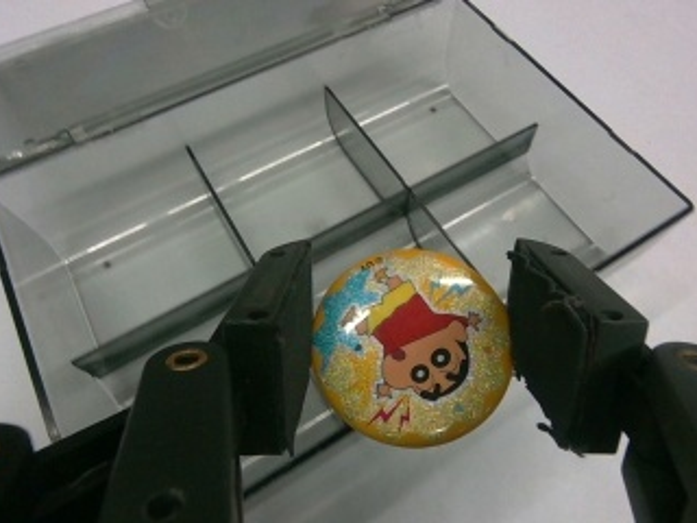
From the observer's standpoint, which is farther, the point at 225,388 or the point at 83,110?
the point at 83,110

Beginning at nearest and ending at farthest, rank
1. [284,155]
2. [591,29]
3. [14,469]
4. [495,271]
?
1. [14,469]
2. [495,271]
3. [284,155]
4. [591,29]

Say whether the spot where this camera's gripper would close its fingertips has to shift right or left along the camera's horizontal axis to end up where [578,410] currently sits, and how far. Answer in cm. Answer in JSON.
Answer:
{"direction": "right", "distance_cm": 2.0}

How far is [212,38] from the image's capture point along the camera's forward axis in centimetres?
24.0

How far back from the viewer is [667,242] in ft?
0.603

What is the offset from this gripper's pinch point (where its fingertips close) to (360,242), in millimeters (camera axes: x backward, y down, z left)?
(-68, -9, 10)

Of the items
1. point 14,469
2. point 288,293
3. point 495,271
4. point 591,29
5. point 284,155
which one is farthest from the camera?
point 591,29

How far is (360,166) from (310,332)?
0.113 meters

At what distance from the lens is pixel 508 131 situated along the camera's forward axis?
19.6 centimetres

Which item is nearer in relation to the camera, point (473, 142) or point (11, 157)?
point (11, 157)

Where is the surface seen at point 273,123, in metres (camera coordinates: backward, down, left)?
(-0.196, -0.057, 0.030)

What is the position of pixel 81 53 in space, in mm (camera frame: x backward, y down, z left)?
(-238, -103, 131)

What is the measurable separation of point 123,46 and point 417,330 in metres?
0.228

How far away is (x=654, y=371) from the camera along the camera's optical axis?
0.064m

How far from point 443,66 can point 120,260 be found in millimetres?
159

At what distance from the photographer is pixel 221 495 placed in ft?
0.154

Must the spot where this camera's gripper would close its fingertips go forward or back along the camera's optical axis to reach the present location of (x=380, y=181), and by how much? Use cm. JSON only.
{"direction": "forward", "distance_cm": 7.1}

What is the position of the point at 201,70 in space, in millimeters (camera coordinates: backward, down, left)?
(-229, -91, 70)

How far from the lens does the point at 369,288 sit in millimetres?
95

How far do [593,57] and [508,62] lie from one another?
0.088m

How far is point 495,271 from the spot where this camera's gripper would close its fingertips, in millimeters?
79

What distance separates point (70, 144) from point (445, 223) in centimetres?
13.4

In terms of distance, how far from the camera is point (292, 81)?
18.5cm

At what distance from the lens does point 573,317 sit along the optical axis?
0.070 metres

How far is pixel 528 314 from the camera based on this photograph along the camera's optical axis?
84 millimetres

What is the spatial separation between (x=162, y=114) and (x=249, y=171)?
0.042m
